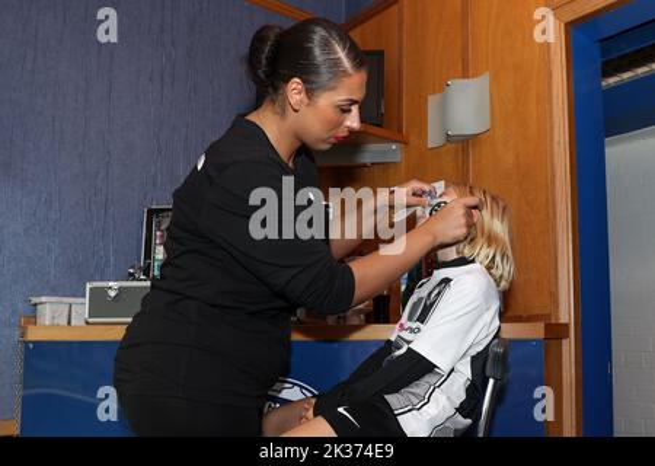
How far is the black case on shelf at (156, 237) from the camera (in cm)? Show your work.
Endpoints: (158, 206), (149, 279)
Physical size ≈ 30.4 cm
Size in the image = √((158 − 149)² + (279 − 206)²) = 74 px
Focal length ≈ 640 px
Distance = focal length × physical size ÷ size in the image = 640 × 30.4 ÷ 74 = 262.9 cm
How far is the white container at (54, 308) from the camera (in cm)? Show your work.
Endpoints: (29, 302), (85, 302)
Physical size ≈ 20.0 cm
Size in the image = 85 − 29 = 56 px
Distance = focal length × physical size ÷ size in the image = 640 × 20.0 ÷ 56 = 228.6 cm
